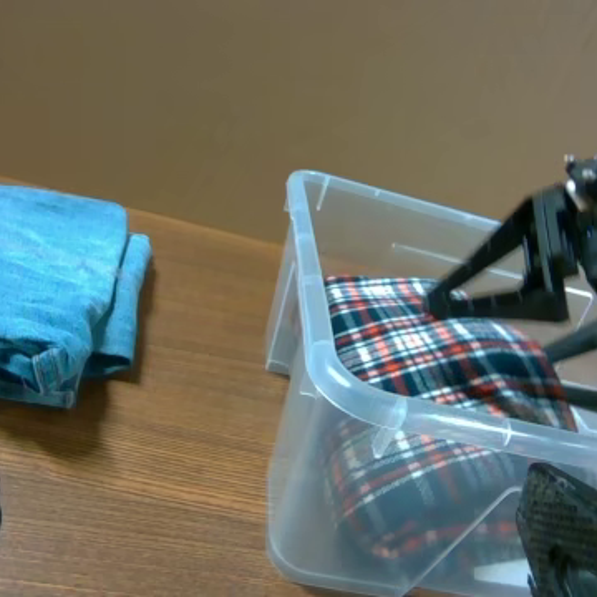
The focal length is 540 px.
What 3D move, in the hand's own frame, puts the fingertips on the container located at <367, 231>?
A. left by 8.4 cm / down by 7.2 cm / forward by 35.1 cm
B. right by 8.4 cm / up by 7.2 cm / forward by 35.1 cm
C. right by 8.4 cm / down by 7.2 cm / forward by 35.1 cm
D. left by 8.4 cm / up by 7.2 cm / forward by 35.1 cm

C

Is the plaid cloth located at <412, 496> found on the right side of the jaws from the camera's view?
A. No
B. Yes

B

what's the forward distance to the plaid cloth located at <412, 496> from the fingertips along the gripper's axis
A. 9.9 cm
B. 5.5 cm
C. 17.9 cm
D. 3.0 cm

A

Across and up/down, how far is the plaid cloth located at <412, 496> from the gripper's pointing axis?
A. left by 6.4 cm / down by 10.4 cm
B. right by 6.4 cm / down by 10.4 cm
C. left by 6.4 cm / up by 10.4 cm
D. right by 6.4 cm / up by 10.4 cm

B

